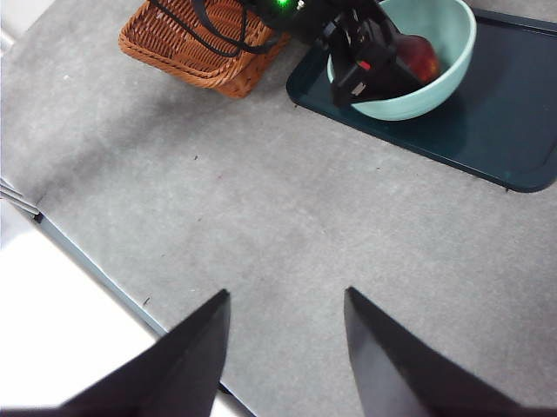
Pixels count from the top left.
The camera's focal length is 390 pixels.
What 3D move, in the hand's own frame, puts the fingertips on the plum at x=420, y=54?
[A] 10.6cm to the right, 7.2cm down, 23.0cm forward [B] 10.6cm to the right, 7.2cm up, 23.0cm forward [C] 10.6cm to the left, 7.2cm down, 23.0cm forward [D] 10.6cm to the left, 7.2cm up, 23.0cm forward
[B]
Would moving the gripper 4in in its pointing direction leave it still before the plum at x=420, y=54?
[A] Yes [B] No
[A]
